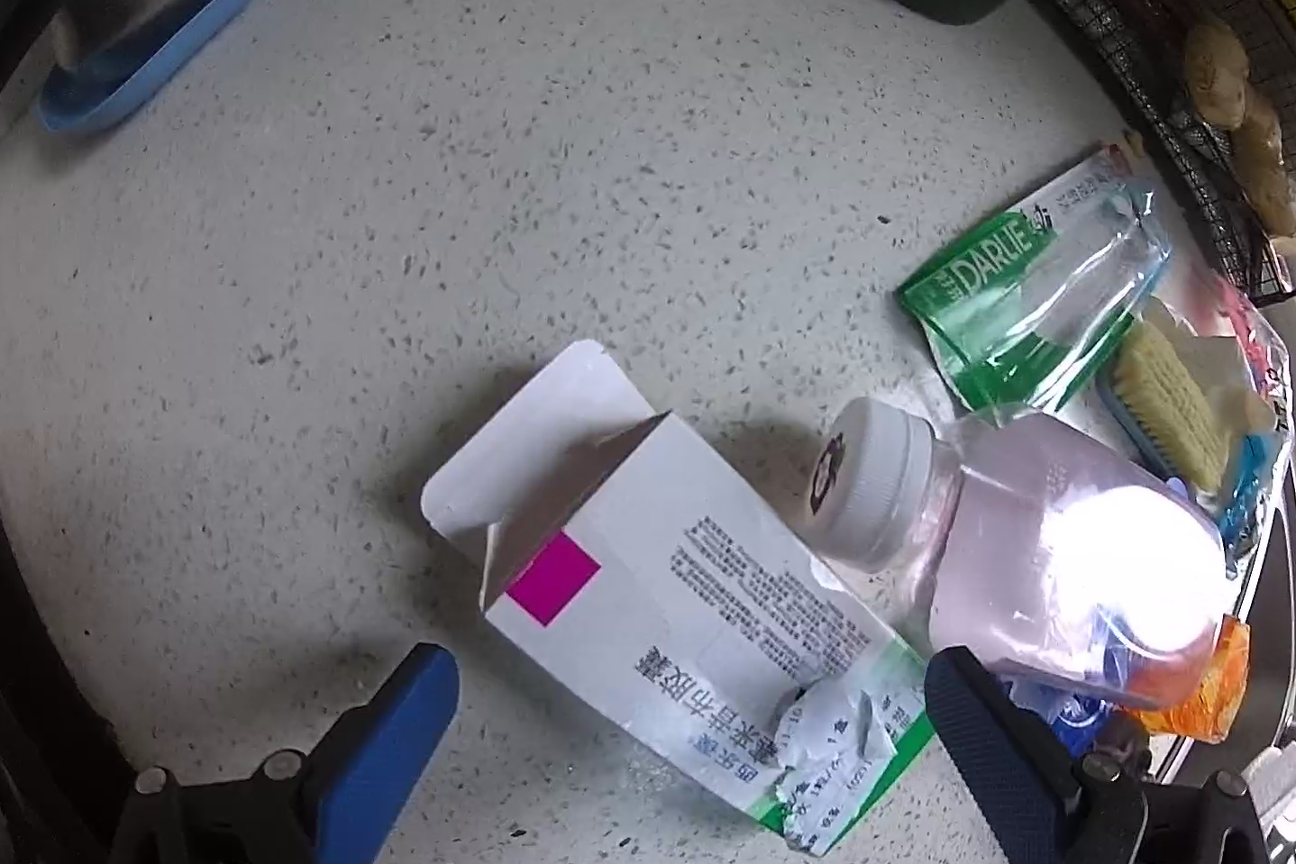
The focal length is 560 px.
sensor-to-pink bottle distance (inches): 4.3
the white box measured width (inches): 2.2
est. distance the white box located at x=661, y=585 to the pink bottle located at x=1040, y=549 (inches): 3.4
